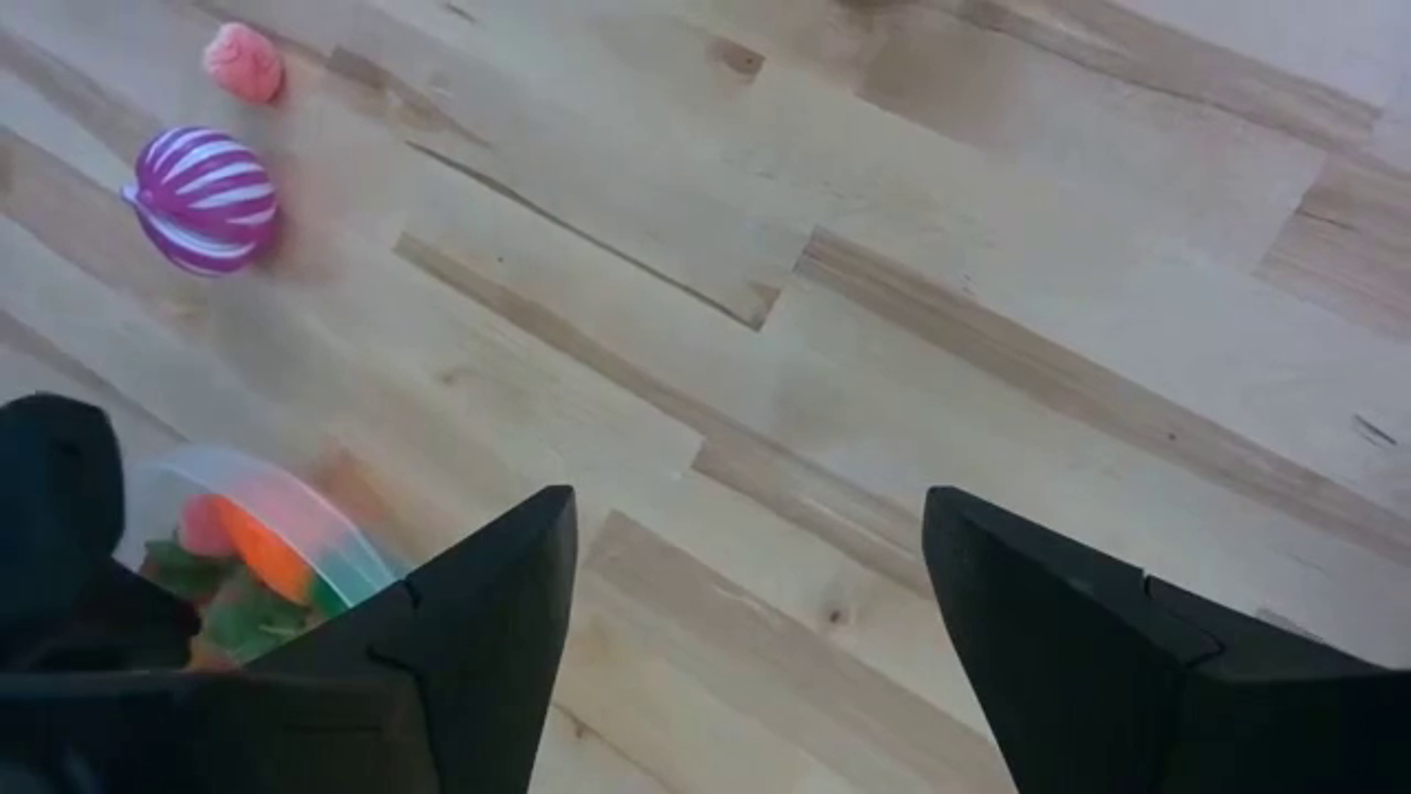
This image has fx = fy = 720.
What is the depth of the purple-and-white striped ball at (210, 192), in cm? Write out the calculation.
Real size ≈ 5.2 cm
Edges: (157, 245), (251, 152)
Size in the image = sqrt((251 - 157)^2 + (245 - 152)^2) = 132 px
Distance = focal length * real size / size in the image = 720 * 5.2 / 132 = 28.4 cm
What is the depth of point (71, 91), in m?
0.346
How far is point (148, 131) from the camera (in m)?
0.334
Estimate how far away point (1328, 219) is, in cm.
21.5
